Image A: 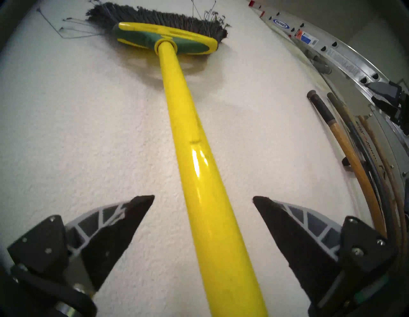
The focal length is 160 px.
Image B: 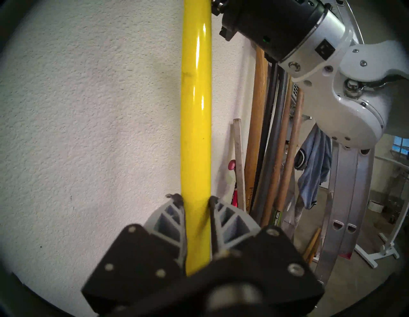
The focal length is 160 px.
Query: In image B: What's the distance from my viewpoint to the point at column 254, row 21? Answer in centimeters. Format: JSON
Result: {"answer_cm": 11.5}
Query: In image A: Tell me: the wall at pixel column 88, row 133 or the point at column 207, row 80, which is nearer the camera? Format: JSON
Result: {"answer": "wall at pixel column 88, row 133"}
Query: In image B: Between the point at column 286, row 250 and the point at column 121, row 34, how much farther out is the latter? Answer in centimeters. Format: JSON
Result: {"answer_cm": 11.4}
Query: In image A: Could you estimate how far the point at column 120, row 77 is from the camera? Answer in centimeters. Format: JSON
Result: {"answer_cm": 23.1}
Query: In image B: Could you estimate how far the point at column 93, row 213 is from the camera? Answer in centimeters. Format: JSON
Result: {"answer_cm": 20.9}
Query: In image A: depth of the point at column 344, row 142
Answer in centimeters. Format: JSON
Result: {"answer_cm": 46.3}
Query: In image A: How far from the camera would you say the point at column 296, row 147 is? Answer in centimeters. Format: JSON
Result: {"answer_cm": 37.5}
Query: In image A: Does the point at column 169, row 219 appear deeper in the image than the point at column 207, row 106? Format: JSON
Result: {"answer": false}
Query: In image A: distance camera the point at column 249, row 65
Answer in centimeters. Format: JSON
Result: {"answer_cm": 47.3}
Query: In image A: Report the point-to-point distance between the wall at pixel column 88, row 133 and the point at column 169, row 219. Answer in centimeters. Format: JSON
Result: {"answer_cm": 14.4}
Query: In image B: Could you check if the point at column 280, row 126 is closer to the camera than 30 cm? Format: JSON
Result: {"answer": false}
